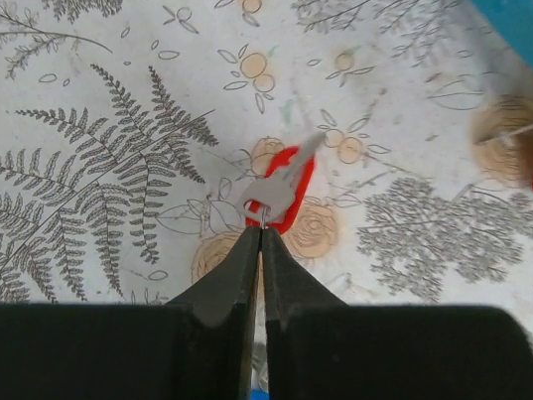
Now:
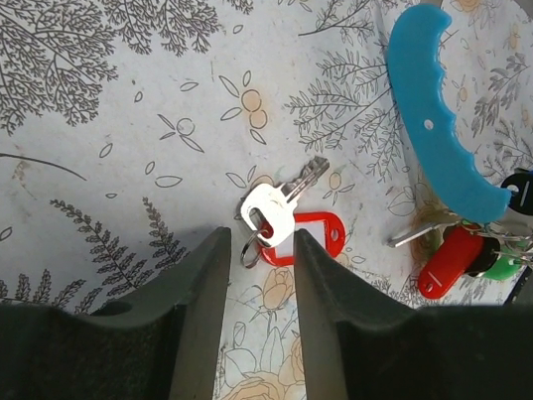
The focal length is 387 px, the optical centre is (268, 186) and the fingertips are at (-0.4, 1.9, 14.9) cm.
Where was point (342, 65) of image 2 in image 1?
out of view
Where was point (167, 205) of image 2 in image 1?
[166, 73]
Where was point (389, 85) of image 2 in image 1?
out of view
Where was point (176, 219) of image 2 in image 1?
[173, 84]
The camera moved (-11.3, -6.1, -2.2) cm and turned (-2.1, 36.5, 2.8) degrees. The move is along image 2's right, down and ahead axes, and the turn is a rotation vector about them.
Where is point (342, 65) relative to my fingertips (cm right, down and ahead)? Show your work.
Same point in image 1: out of view, so can't triangulate
Depth by eye ≈ 18.7 cm
Right of the camera = (x - centre x) * depth / focal length = (342 - 268) * 18.7 / 387 = 3.6 cm
Down from the camera = (y - centre y) * depth / focal length = (65 - 186) * 18.7 / 387 = -5.8 cm
From the fingertips = (right, down, depth) - fingertips = (3.6, -5.8, 18.7) - (-0.4, 1.9, 14.9) = (4.0, -7.7, 3.8) cm
Between the fingers? no
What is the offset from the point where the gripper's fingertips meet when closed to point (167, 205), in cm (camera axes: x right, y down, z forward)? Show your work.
Same point in image 1: (166, 73)
Lens distortion: small
Without the rotation = (166, 73) rotated by (2.1, -36.5, -2.8) degrees = (-232, 5)
Shift in x = -232 - 167 = -399 px
Pixels from centre = -232 - 268 = -500 px
Depth = (focal length * move right - pixels from centre * move ahead) / shift = (387 * (-11.3) - (-500) * (-2.2)) / (-399) = (-4373.1 - 1100) / (-399) = -5473.1 / (-399) = 13.7 cm
Right of the camera = (x - centre x) * depth / focal length = (167 - 268) * 13.7 / 387 = -3.6 cm
Down from the camera = (y - centre y) * depth / focal length = (205 - 186) * 13.7 / 387 = 0.7 cm
From the fingertips = (right, down, depth) - fingertips = (-3.6, 0.7, 13.7) - (-0.4, 1.9, 14.9) = (-3.2, -1.2, -1.2) cm
Between the fingers? maybe
